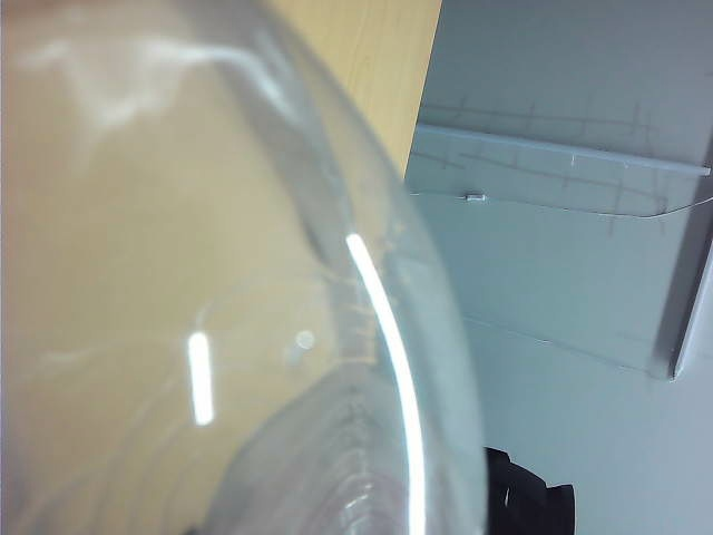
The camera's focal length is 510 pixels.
(1) Depth reading at the spot at pixel (508,203), in m?
Solution: 1.7m
(2) With the spot at pixel (650,210) as zero, what's the depth of the spot at pixel (433,204), in m?
Solution: 0.2m
(3) Using depth, how far is the spot at pixel (494,175) from the spot at pixel (671,485), in m?
Solution: 1.1m
(4) Could you estimate how far the spot at pixel (566,480) is from the camera, in m?
Solution: 1.7m
